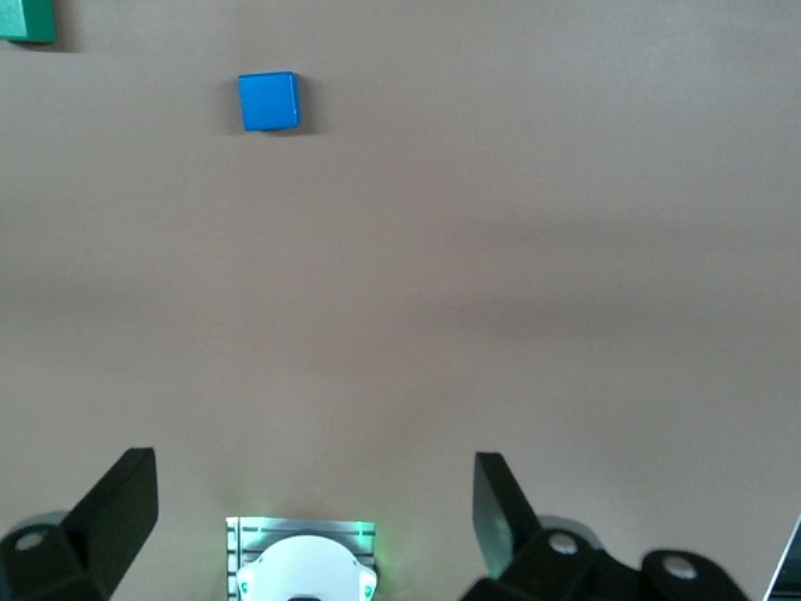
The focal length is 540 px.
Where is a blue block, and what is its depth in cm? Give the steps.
Position in the image: (267, 94)
Edge pixels: (240, 104), (297, 99)
Size in the image = sqrt((297 - 240)^2 + (104 - 99)^2) = 57 px
Physical size ≈ 5.3 cm
Depth = focal length * physical size / size in the image = 540 * 5.3 / 57 = 50.2 cm
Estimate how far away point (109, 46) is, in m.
0.521
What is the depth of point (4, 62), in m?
0.523
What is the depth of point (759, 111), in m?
0.553
